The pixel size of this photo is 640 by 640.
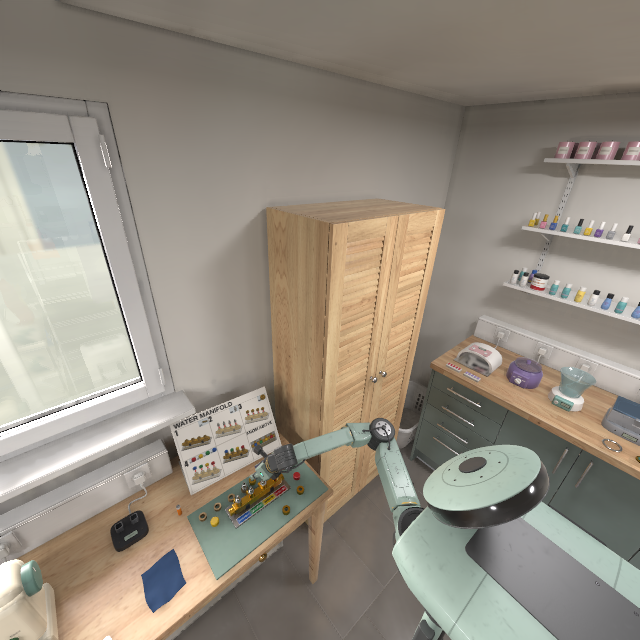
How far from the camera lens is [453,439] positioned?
1966mm

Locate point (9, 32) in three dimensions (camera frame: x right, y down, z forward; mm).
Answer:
(-698, -646, 698)

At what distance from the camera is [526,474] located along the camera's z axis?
0.569 metres

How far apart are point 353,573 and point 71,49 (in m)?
2.374

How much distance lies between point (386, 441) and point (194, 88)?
51.85 inches

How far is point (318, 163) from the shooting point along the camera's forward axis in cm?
136.1

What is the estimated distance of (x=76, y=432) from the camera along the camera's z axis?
44.08 inches

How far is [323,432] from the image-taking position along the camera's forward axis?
144.2 cm

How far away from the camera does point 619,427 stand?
4.603 feet

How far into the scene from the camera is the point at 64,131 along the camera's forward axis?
2.630 feet

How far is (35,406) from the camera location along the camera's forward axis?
2460 mm

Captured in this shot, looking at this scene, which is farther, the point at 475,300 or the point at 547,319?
the point at 475,300

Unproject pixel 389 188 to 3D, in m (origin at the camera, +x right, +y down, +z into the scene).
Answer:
(0.386, -0.730, 1.724)

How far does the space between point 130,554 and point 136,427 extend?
16.40 inches

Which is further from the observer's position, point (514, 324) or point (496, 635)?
point (514, 324)

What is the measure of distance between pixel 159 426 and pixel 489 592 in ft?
3.610

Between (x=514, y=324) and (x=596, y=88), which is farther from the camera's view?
(x=514, y=324)

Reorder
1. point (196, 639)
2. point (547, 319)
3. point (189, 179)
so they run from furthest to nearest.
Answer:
1. point (547, 319)
2. point (196, 639)
3. point (189, 179)

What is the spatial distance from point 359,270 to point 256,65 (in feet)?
2.552

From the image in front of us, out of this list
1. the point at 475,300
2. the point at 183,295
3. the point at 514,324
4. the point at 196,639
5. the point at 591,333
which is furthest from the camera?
the point at 475,300

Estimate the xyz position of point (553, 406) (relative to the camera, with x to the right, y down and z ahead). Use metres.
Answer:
(1.183, 0.438, 1.573)

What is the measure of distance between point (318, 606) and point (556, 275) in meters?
2.187

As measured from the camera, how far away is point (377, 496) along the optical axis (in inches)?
81.44
